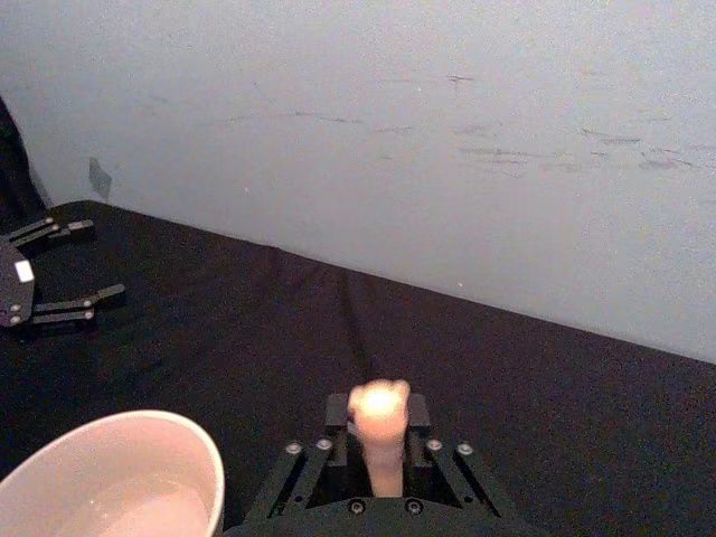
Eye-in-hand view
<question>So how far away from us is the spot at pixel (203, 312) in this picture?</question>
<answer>480 mm</answer>
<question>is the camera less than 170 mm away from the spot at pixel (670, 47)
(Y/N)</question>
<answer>N</answer>
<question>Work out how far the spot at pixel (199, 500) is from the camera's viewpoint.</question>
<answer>281 mm</answer>
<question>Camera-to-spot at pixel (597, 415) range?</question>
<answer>335 mm</answer>
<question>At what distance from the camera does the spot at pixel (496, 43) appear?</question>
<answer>341 mm</answer>
